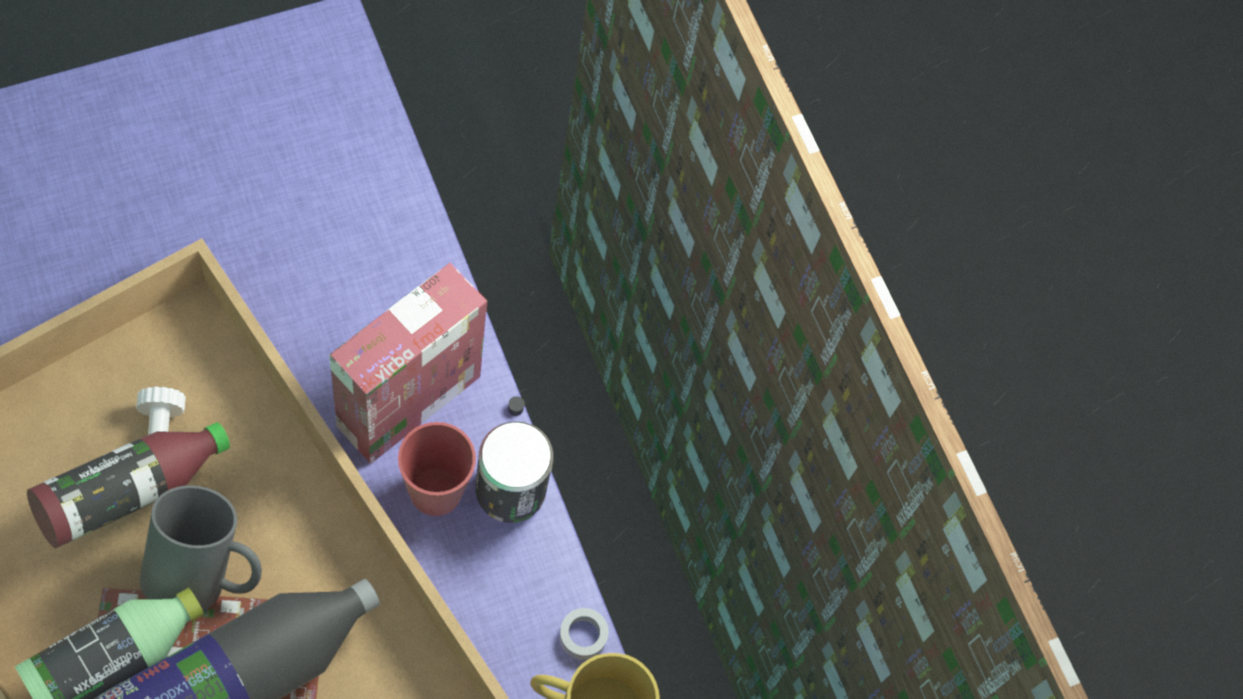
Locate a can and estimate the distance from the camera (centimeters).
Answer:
(513, 471), 181.5 centimeters

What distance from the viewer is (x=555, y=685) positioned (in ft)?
5.787

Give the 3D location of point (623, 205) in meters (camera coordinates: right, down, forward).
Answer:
(0.003, -0.198, 2.524)

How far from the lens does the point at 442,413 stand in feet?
6.392

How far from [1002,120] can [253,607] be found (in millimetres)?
1883

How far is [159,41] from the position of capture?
3139 millimetres

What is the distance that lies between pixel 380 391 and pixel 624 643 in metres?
1.152

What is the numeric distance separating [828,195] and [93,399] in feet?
2.574

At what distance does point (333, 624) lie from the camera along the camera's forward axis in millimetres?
1759

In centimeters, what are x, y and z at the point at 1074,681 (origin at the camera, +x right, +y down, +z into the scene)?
(40.7, 29.8, 165.5)

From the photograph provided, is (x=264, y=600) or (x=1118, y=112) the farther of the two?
(x=1118, y=112)

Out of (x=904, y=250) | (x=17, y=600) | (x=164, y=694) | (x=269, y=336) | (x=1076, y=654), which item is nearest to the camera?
(x=164, y=694)

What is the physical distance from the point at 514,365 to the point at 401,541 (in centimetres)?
117.3

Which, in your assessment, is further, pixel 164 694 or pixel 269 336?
pixel 269 336

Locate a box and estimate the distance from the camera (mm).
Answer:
[408, 362], 1756 mm

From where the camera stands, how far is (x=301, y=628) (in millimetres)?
1735

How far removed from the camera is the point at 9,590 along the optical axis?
1.825m

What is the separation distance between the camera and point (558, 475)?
2.906 metres

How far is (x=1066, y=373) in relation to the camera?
306.9cm
